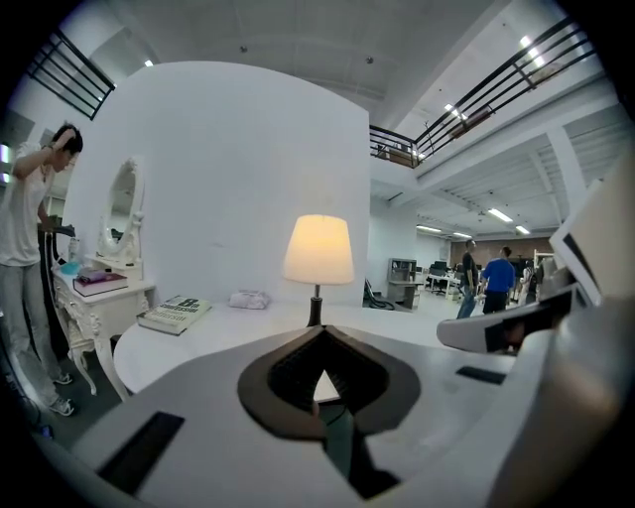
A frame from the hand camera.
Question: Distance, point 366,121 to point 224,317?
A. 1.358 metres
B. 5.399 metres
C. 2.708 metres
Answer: A

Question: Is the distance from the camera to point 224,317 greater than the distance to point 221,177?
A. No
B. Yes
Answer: A

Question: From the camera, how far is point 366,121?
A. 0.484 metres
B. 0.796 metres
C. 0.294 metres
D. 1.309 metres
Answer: B

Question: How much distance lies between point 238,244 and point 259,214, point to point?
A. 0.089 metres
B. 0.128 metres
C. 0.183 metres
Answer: C

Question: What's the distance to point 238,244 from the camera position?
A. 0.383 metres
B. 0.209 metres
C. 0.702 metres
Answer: C

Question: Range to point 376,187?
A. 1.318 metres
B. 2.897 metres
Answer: B

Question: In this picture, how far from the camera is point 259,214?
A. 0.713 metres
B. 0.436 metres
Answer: A

